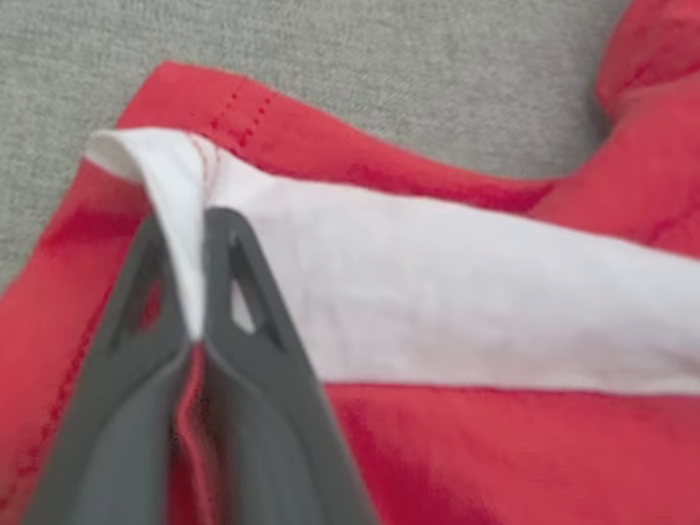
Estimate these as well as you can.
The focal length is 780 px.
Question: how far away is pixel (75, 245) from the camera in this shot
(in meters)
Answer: Estimated at 0.104 m.

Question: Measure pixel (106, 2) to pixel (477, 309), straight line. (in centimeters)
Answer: Best guess: 8.9 cm.

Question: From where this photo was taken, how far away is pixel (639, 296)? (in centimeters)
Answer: Estimated at 11.4 cm.

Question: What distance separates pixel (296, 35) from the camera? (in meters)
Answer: Pixel (296, 35) sits about 0.153 m away.

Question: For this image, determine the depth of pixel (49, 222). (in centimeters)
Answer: It's 11.0 cm away.

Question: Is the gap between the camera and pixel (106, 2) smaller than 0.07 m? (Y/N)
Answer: N

